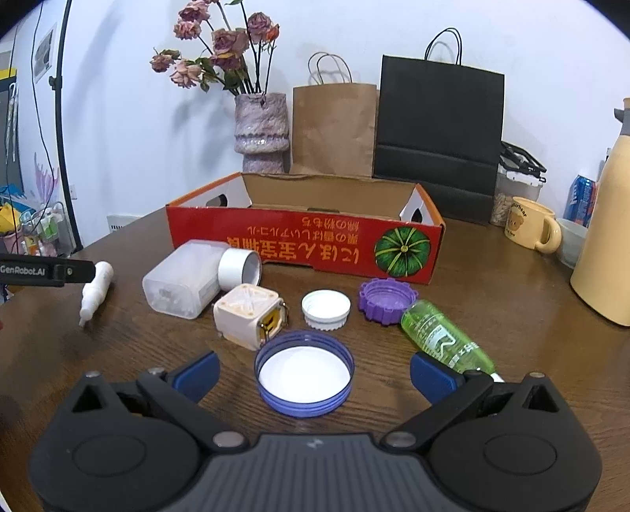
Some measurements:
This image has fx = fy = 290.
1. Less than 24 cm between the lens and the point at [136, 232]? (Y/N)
N.
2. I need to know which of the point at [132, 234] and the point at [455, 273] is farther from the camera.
The point at [132, 234] sits farther back.
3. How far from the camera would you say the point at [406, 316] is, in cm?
About 23.2 cm.
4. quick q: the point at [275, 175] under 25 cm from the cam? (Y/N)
N.
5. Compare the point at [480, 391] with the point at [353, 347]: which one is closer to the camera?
Should be the point at [480, 391].
